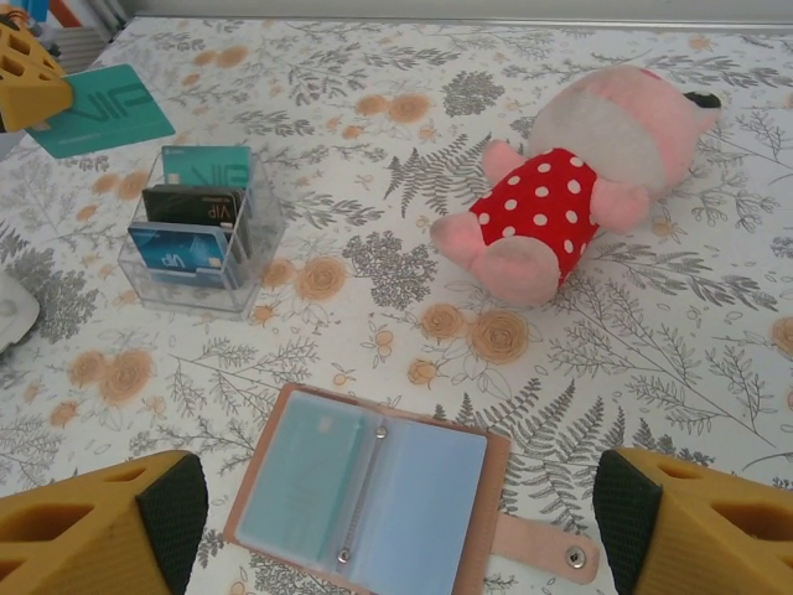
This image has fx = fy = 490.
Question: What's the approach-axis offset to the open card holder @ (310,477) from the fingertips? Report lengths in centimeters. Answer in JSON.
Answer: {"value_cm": 15.2}

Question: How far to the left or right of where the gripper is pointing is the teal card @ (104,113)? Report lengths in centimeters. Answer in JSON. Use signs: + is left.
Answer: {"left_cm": 18.3}

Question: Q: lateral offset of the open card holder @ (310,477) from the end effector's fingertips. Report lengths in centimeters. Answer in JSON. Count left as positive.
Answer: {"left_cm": 5.5}

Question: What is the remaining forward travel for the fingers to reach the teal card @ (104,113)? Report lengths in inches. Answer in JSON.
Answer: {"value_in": 9.9}

